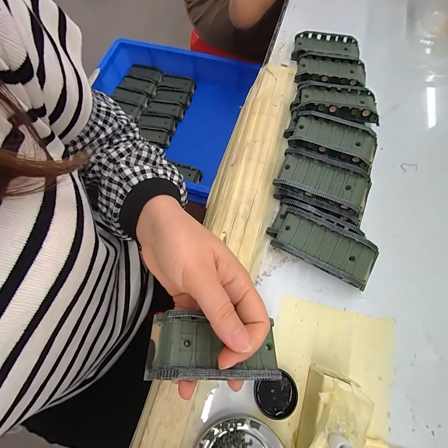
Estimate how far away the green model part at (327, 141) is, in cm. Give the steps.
Opposite edges: (296, 124), (375, 152)
Real size ~ 10.0 cm
Size in the image = sqrt((375 - 296)**2 + (152 - 124)**2) = 84 px
Focal length ~ 230 px
Depth = focal length * real size / size in the image = 230 * 10.0 / 84 = 27.4 cm
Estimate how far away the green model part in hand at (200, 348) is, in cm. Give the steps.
Opposite edges: (148, 345), (274, 344)
Real size ~ 9.3 cm
Size in the image = sqrt((274 - 148)**2 + (345 - 344)**2) = 126 px
Depth = focal length * real size / size in the image = 230 * 9.3 / 126 = 17.0 cm
